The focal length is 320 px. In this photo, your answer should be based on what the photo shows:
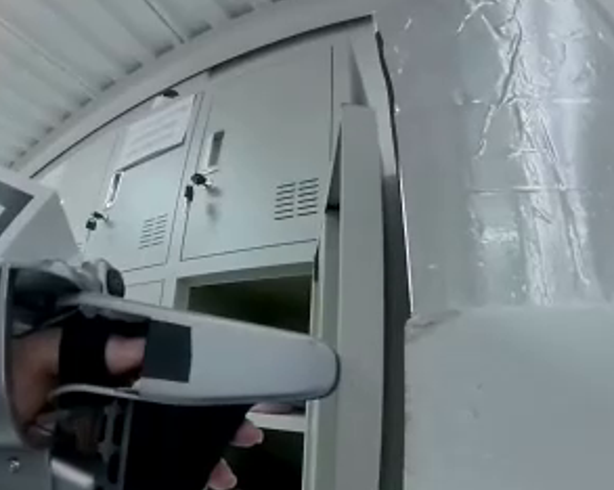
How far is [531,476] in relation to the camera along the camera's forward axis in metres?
0.194

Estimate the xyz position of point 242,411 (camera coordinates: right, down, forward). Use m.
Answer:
(-0.029, 0.071, 0.123)

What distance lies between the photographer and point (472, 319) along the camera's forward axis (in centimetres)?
27.4

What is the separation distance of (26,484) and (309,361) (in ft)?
0.380

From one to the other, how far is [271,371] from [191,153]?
0.606 meters

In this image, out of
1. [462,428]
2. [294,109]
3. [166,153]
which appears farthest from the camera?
[166,153]

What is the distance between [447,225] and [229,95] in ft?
1.674

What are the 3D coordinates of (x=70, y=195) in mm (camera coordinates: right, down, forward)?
(-664, -174, 805)

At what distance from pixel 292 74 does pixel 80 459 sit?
0.665 metres

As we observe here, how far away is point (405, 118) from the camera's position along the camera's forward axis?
1.643ft

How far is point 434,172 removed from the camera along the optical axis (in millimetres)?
444

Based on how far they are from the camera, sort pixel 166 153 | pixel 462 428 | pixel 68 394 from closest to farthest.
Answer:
1. pixel 68 394
2. pixel 462 428
3. pixel 166 153

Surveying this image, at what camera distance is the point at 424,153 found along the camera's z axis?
46.2 cm

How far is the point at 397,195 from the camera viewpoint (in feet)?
1.549

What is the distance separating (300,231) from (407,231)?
14.5 centimetres

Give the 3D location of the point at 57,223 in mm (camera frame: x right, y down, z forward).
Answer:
(-98, -14, 110)

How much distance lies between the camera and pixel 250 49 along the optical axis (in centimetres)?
152.1

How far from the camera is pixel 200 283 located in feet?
1.660

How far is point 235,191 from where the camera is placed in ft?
1.746

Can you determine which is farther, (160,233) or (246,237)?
(160,233)

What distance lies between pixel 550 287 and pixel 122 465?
17.29 inches

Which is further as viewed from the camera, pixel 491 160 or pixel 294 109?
pixel 294 109

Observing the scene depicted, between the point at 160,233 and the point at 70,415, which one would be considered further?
the point at 160,233
